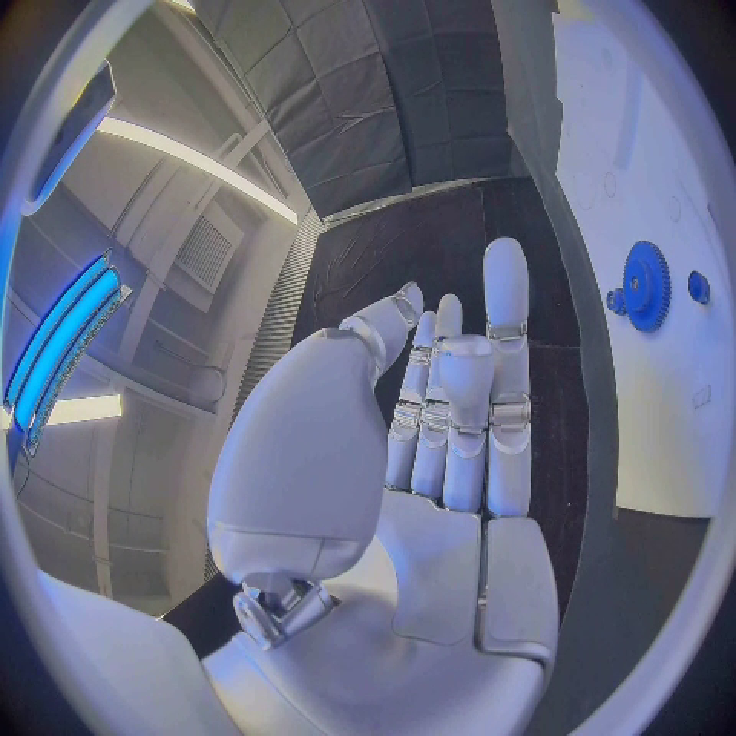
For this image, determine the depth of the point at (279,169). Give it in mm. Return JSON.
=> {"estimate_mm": 1969}
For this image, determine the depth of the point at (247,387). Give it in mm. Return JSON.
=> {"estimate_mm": 1189}
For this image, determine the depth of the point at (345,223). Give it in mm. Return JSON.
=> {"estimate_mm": 1251}
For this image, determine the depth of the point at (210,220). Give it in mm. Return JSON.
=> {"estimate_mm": 1337}
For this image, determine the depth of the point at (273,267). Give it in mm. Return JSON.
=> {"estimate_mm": 1533}
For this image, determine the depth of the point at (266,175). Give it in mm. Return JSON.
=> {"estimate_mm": 1862}
